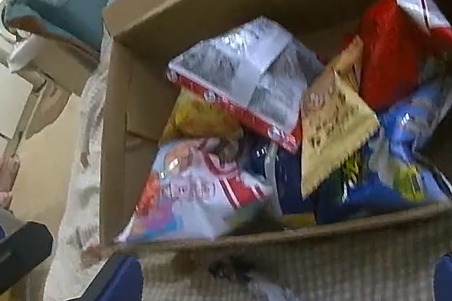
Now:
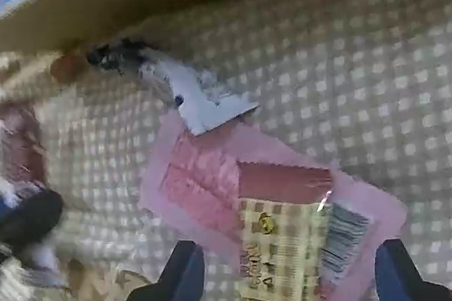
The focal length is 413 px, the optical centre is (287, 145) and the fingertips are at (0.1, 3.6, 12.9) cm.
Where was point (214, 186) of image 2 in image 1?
out of view
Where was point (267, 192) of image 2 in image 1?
out of view
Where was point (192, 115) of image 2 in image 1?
out of view
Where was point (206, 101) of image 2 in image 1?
out of view
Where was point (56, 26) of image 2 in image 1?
[186, 247]
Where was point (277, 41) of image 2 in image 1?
[332, 275]
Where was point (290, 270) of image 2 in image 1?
out of view
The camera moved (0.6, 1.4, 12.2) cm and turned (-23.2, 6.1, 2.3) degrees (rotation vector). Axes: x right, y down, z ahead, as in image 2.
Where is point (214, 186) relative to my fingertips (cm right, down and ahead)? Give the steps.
Same point in image 1: out of view, so can't triangulate
Depth by eye ~ 16.5 cm
Right of the camera = (x - centre x) * depth / focal length = (214 - 287) * 16.5 / 413 = -2.9 cm
Down from the camera = (y - centre y) * depth / focal length = (186 - 145) * 16.5 / 413 = 1.6 cm
From the fingertips = (right, down, depth) - fingertips = (-2.9, 1.6, 16.5) - (0.1, 3.6, 12.9) = (-3.0, -2.0, 3.6) cm
Would closing now pinch that exact spot? no
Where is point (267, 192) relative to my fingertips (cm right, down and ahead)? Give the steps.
Same point in image 1: out of view, so can't triangulate
Depth by eye ~ 14.8 cm
Right of the camera = (x - centre x) * depth / focal length = (267 - 287) * 14.8 / 413 = -0.7 cm
Down from the camera = (y - centre y) * depth / focal length = (192 - 145) * 14.8 / 413 = 1.7 cm
From the fingertips = (right, down, depth) - fingertips = (-0.7, 1.7, 14.8) - (0.1, 3.6, 12.9) = (-0.8, -1.9, 1.9) cm
Would closing now pinch that exact spot? no
